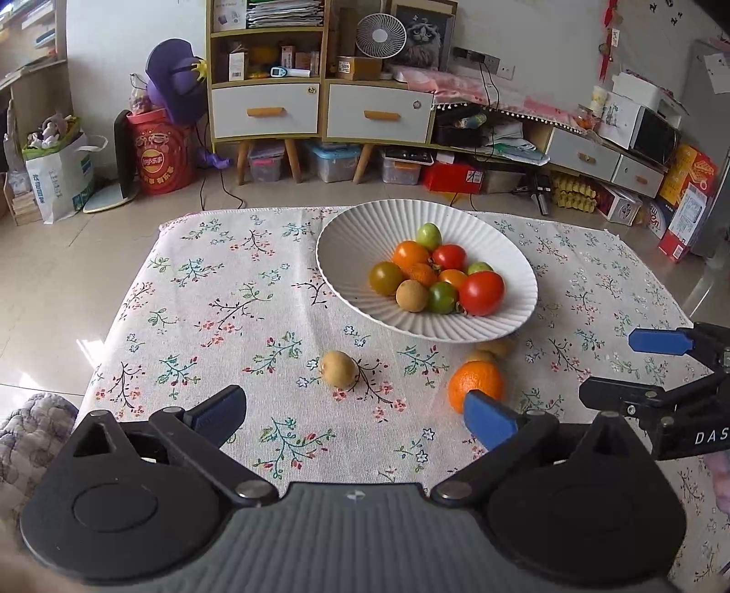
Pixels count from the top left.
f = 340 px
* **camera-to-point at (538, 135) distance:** 1.125 m
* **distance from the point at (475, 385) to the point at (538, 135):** 1.382 m
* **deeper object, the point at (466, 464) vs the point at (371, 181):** the point at (371, 181)
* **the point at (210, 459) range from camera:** 0.070 m
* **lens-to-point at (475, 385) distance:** 0.216 m
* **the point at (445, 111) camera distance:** 1.017 m
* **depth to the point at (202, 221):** 0.389 m
